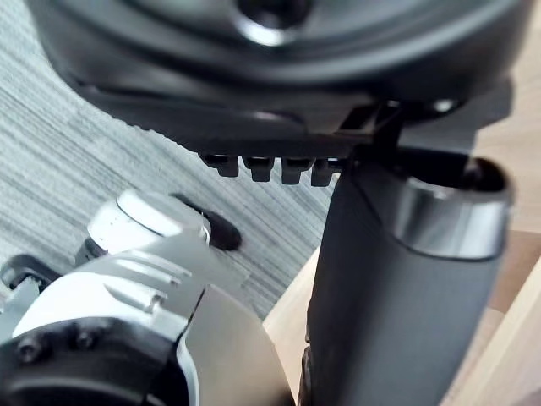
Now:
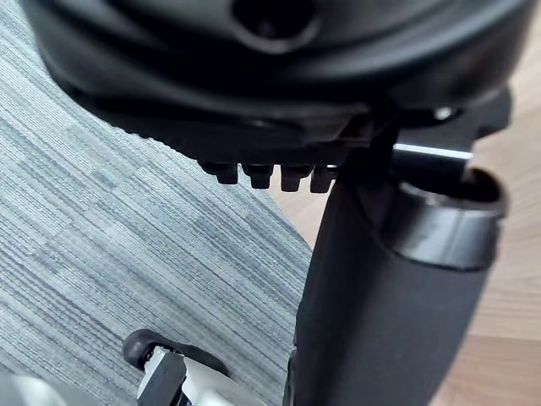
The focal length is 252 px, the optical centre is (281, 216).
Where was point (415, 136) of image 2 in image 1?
moved
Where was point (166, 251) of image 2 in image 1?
hidden
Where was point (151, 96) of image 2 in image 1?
on the gripper
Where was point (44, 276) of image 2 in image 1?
[83, 144]
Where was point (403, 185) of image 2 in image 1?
on the gripper
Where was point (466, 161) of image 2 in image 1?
moved
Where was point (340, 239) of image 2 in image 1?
on the gripper
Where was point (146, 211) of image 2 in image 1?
hidden
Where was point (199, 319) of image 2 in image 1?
[218, 192]
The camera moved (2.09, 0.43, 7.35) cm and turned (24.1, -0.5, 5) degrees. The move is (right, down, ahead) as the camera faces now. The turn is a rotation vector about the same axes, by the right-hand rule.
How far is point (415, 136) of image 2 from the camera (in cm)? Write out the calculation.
Same point in image 1: it moved, so can't triangulate
Estimated depth ≈ 4.7 cm
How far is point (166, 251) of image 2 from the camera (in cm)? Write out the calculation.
Same point in image 1: hidden, so can't triangulate
Estimated depth ≈ 49.9 cm
